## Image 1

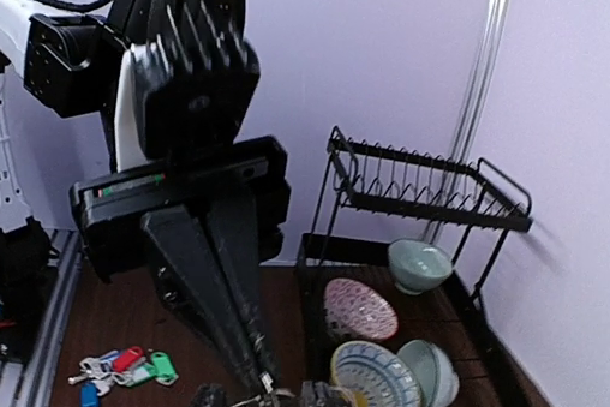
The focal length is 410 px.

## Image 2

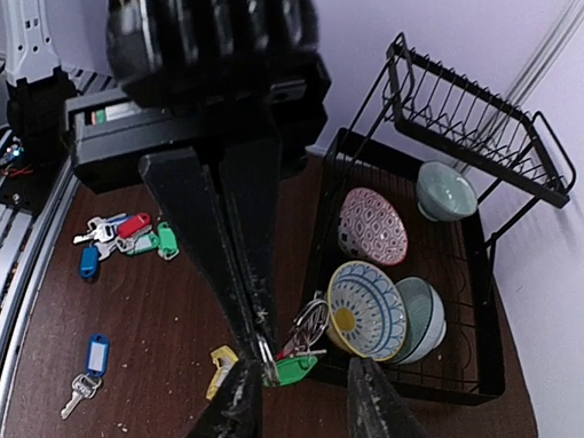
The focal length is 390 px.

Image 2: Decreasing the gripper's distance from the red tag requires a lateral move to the left.
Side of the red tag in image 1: left.
